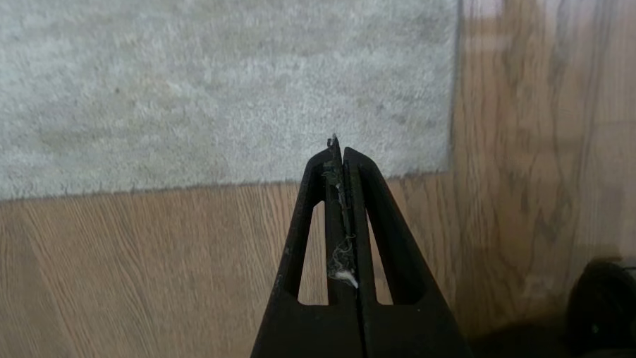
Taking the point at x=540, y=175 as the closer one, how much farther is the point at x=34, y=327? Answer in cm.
8.0 centimetres
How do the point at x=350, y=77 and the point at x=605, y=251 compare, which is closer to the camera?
The point at x=350, y=77
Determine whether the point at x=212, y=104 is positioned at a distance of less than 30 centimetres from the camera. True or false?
False
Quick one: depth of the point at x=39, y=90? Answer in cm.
45.4 centimetres
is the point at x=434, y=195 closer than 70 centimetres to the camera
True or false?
True
